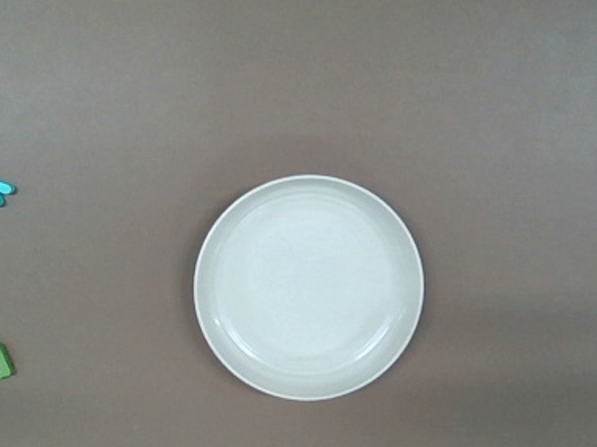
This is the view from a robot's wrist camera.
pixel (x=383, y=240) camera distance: 21.3 inches
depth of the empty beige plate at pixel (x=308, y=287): 21.6 inches
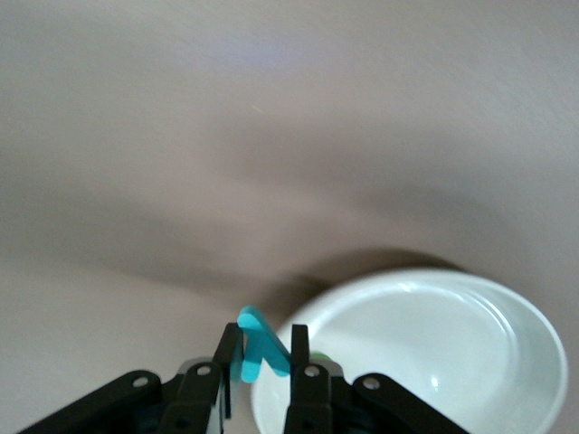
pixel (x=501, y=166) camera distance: 7.6 inches
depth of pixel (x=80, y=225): 8.1 inches
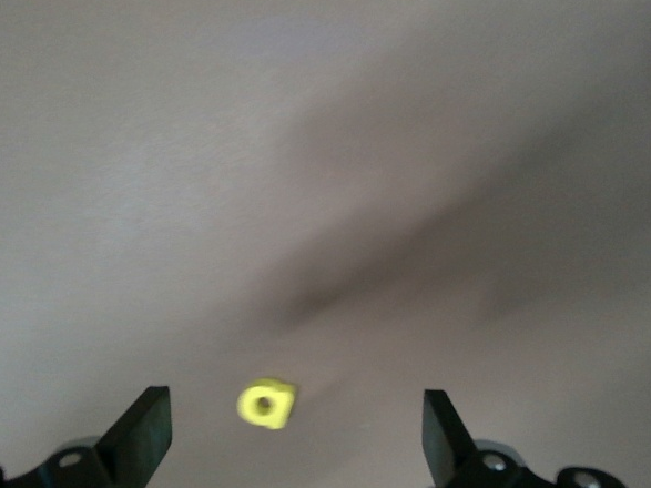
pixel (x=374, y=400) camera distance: 9.1 inches
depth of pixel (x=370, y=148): 7.7 inches
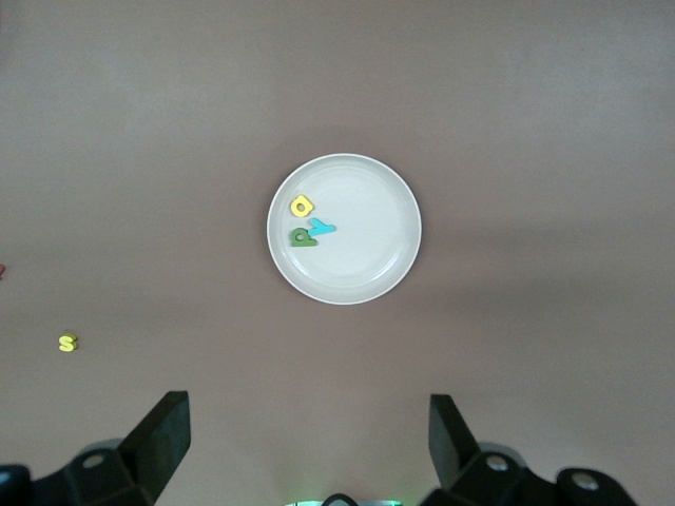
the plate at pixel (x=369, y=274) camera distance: 22.0 inches
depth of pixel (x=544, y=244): 21.9 inches
